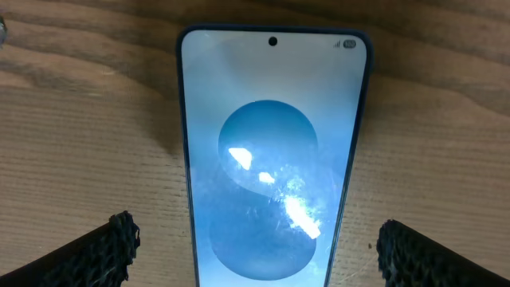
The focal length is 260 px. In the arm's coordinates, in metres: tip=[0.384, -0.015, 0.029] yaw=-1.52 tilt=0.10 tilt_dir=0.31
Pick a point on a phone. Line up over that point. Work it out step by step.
Phone: pixel (273, 80)
Where the gripper would land: (256, 193)
Offset right in the image ~ 0.006 m
Offset up in the image ~ 0.053 m
Image right, in the arm's axes = (cos(yaw), sin(yaw)) = (cos(-1.52), sin(-1.52)) = (0.051, -0.999)
Image up, in the arm's axes = (-sin(yaw), cos(yaw)) = (0.999, 0.051)
Move = offset right * image right + offset up * image up = 0.006 * (0.051, -0.999) + 0.053 * (0.999, 0.051) = (0.053, -0.003) m
Goal = tip + move = (0.384, -0.015) + (0.053, -0.003) = (0.437, -0.018) m
Distance to move = sqrt(0.053**2 + (-0.003)**2) = 0.053 m
Already lined up (within 0.02 m)? 0.053 >= 0.02, so no
